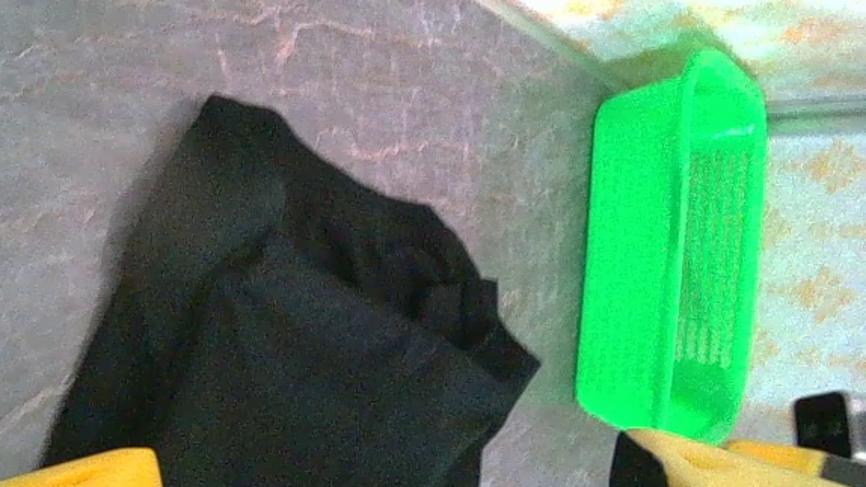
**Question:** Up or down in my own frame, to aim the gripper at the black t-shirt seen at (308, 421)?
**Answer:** Down

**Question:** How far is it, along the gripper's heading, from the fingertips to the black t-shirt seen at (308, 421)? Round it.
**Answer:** 0.16m

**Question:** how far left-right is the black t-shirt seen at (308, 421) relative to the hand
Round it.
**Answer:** Left by 0.04m

